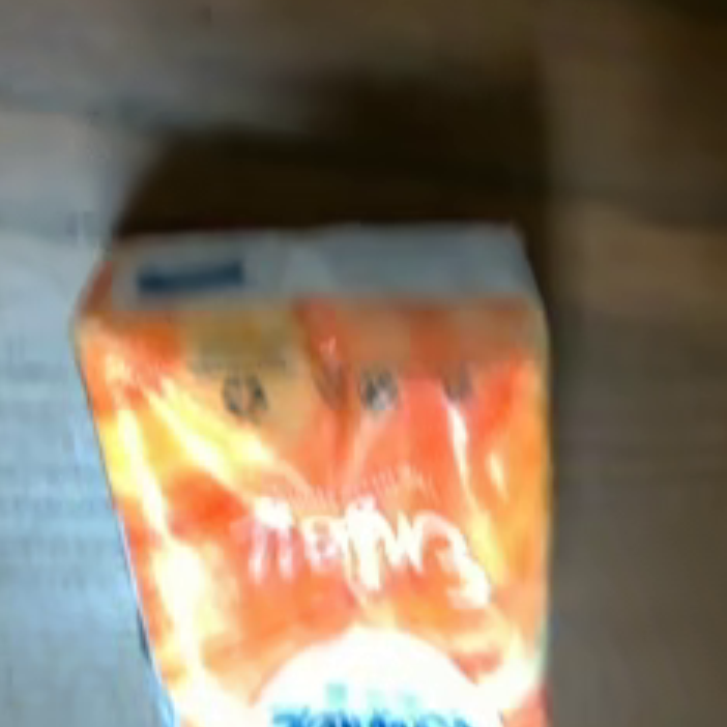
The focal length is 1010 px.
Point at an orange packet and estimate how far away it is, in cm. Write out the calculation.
Location: (309, 361)
Edge pixels: (118, 515), (547, 501)
Span in the image = sqrt((547 - 118)^2 + (515 - 501)^2) = 429 px
Actual span: about 5.0 cm
Distance = focal length * actual span / span in the image = 1010 * 5.0 / 429 = 11.8 cm
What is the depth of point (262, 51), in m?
0.12
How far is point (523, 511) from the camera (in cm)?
11.7
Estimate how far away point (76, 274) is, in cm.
12.8
